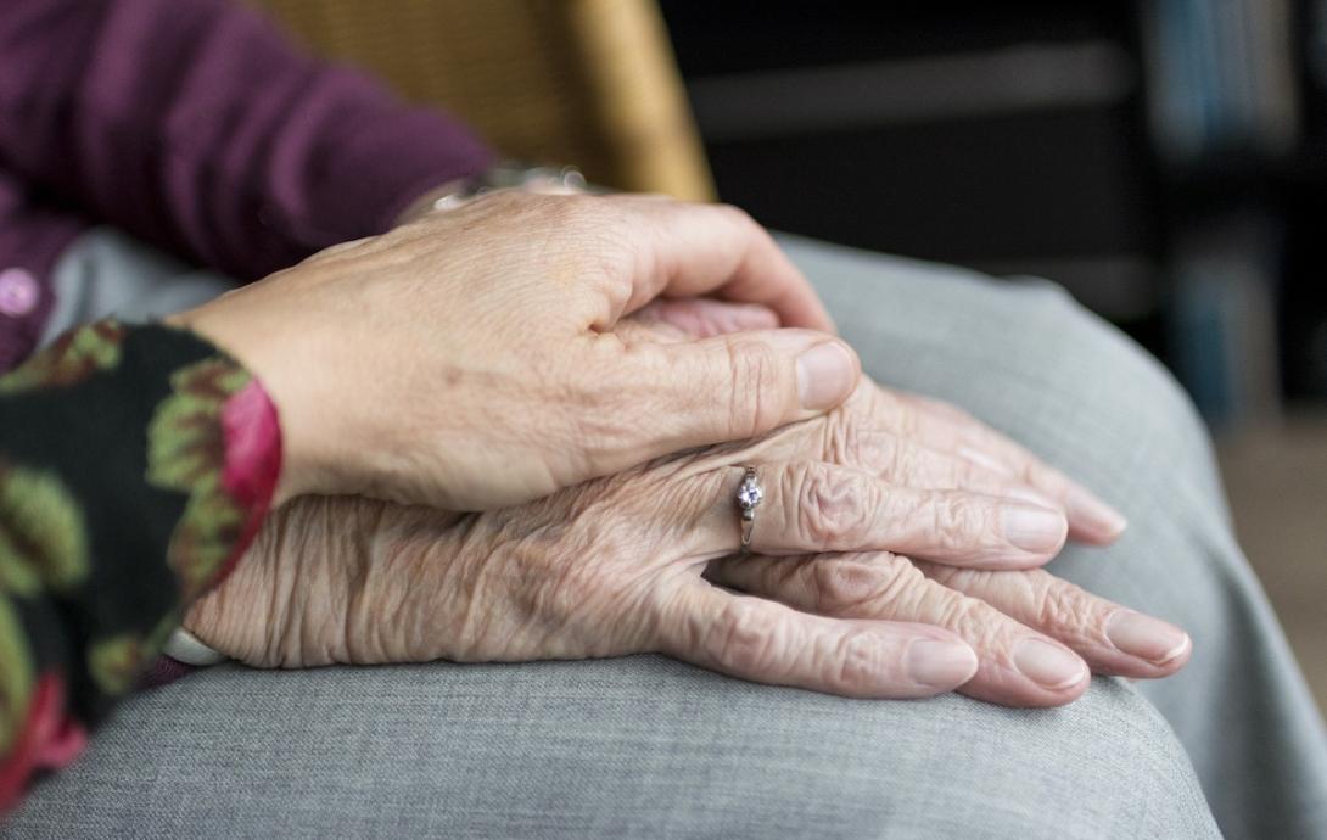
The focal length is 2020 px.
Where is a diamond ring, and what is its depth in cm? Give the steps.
Location: (749, 505)
Edge pixels: (746, 554), (751, 468)
Apparent size = √((751 − 746)² + (554 − 468)²) = 86 px
True size ≈ 1.8 cm
Depth = focal length × true size ÷ apparent size = 2020 × 1.8 ÷ 86 = 42.3 cm
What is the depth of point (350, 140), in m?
0.54
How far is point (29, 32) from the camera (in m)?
0.53
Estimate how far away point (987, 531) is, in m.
0.43
